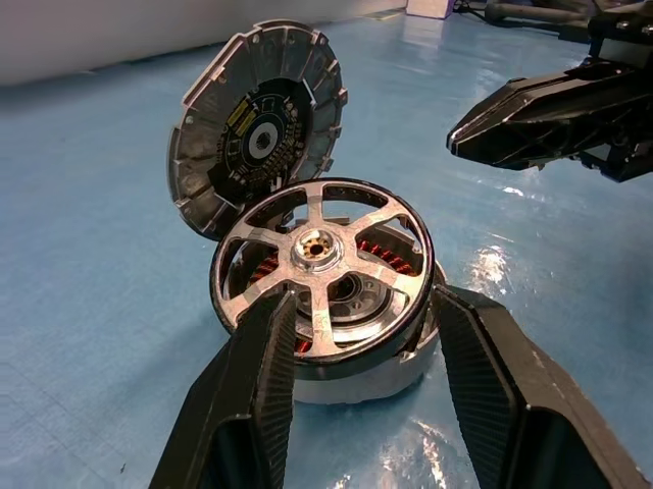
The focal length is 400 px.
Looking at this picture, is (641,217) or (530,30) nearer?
(641,217)

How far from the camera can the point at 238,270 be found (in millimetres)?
152

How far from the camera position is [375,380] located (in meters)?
0.135

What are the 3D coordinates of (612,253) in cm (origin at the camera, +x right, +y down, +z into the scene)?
(17.5, 0.4, 24.3)

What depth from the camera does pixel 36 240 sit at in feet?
0.739

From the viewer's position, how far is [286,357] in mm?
91

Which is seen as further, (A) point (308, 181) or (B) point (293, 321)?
(A) point (308, 181)

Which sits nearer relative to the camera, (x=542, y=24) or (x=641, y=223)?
(x=641, y=223)

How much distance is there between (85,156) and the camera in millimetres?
308

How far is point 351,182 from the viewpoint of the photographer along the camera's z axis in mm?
163

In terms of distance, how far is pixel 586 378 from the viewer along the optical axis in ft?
0.563

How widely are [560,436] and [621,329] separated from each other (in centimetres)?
17.2

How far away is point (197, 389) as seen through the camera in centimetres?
7.3

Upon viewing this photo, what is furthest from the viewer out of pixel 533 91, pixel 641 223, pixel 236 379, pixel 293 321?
pixel 641 223

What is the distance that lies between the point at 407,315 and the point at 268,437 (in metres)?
0.062

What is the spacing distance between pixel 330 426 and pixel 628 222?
0.251m

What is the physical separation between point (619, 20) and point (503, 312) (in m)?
0.139

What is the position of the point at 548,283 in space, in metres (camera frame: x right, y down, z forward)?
(0.121, 0.020, 0.217)

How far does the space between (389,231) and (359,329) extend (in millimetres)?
41

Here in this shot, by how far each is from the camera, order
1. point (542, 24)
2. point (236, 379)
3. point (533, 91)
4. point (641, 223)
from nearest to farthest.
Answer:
point (236, 379) < point (533, 91) < point (641, 223) < point (542, 24)

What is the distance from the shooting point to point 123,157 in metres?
0.309

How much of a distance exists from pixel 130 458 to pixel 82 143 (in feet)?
0.911

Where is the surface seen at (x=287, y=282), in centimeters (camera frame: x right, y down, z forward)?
(-1.3, 1.2, 13.4)
